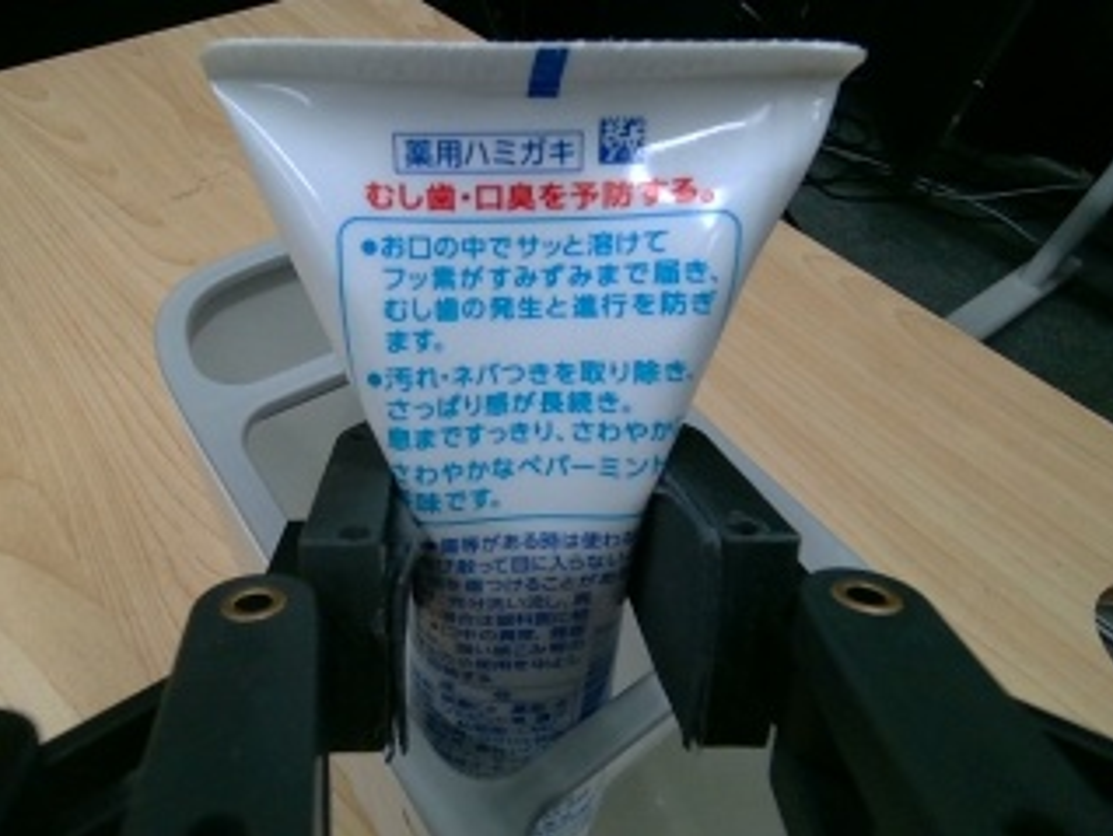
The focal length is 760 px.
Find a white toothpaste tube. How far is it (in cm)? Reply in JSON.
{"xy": [530, 194], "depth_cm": 7.2}
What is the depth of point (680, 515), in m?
0.079
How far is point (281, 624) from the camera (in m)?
0.066
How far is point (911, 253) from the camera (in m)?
1.504
